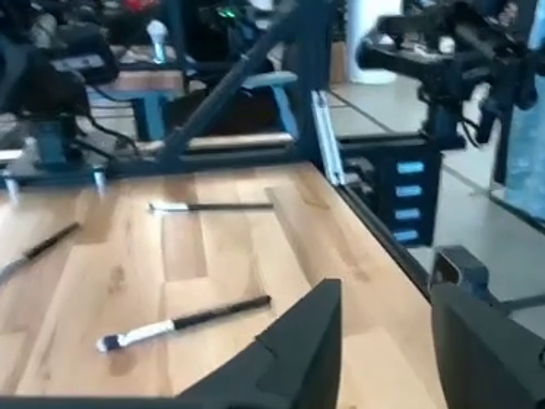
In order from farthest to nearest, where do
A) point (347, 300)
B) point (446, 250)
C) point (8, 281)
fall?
point (8, 281) > point (347, 300) > point (446, 250)

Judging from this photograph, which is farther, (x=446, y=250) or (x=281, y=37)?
(x=281, y=37)

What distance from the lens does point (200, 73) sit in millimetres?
1866

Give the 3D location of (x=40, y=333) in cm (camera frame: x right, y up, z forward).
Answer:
(-17.9, -10.2, 40.1)

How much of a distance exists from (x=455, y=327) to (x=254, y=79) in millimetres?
699

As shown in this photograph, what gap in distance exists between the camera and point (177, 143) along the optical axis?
729 millimetres

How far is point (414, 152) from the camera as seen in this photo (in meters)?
0.792

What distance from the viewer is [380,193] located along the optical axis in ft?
2.628

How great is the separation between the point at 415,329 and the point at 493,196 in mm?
2769

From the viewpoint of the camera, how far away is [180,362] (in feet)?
1.173

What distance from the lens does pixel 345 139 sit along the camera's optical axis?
2.601 ft

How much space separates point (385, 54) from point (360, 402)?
2.544 ft

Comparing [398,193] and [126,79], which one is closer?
[398,193]

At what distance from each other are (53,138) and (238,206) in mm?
277

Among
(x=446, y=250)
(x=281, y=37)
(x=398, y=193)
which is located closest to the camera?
(x=446, y=250)

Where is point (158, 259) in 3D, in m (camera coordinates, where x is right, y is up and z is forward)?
(-0.112, -0.056, 0.504)

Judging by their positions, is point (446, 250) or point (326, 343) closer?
point (326, 343)

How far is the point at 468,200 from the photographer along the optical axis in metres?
2.770

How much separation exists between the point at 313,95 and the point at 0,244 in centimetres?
44.3

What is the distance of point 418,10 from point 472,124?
225mm

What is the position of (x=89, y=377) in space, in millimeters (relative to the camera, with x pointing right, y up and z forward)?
(-126, -122, 351)

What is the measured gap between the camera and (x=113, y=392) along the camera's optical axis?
335mm

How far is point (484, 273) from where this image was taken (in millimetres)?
349
